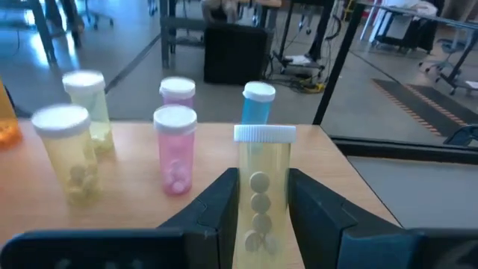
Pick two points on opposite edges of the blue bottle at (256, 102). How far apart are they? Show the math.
Actual span ≈ 2.3 cm
Edges: (244, 102), (270, 103)
Apparent span = √((270 − 244)² + (103 − 102)²) = 26 px
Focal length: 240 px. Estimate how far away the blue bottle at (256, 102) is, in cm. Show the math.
Distance = focal length × actual span / apparent span = 240 × 2.3 / 26 = 21.2 cm
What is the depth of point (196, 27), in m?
2.515
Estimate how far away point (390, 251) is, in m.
0.042
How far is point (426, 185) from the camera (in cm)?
30.5
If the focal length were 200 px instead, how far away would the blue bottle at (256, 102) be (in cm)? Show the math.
Distance = focal length × actual span / apparent span = 200 × 2.3 / 26 = 17.7 cm
